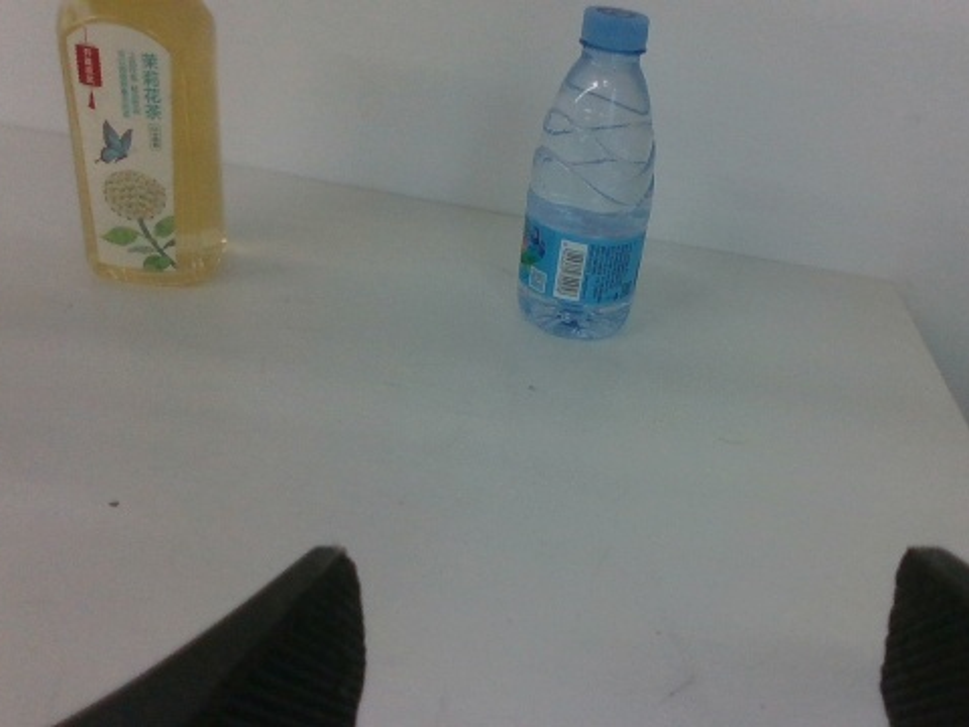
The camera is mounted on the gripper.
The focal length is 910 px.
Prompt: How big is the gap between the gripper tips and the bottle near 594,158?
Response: My estimate: 352mm.

